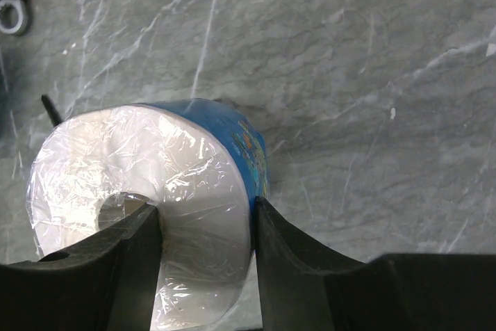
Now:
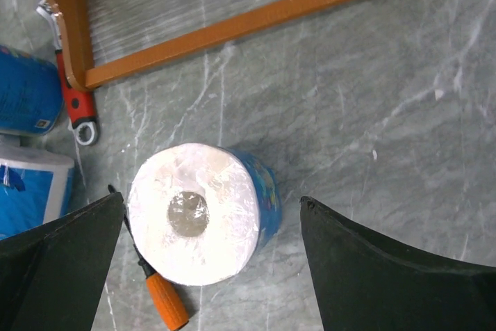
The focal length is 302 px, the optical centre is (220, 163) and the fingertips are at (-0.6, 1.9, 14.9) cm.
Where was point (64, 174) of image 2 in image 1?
out of view
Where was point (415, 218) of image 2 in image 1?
[418, 194]
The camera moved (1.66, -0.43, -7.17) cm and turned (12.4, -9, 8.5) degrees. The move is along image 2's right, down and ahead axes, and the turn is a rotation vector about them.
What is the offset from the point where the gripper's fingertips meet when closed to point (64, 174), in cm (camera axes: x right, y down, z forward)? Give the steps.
Same point in image 1: out of view, so can't triangulate
Depth ≈ 34.7 cm
Right of the camera ≈ -18.1 cm
Down from the camera ≈ 1.3 cm
Offset = (right, down, depth) - fingertips = (-18.1, 1.3, 34.7) - (-0.6, 1.9, 14.9) = (-17.5, -0.6, 19.8) cm
If I closed now, would that point be between the fingertips? no
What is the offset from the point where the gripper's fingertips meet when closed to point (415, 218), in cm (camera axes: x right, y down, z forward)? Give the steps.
Same point in image 1: (418, 194)
Lens distortion: small
Without the rotation = (418, 194) rotated by (-12.4, 9, -8.5) degrees = (513, 232)
Shift in x = 513 - 415 = 98 px
Pixels from centre = 513 - 220 = 293 px
Depth = (focal length × move right - pixels from centre × move ahead) / shift = (302 × 1.66 - 293 × (-7.17)) / 98 = (501.32 - (-2100.81)) / 98 = 2602.13 / 98 = 26.6 cm
Right of the camera ≈ 17.4 cm
Down from the camera ≈ 4.8 cm
Offset = (right, down, depth) - fingertips = (17.4, 4.8, 26.6) - (-0.6, 1.9, 14.9) = (18.0, 2.9, 11.7) cm
If I closed now, would that point be between the fingertips? no
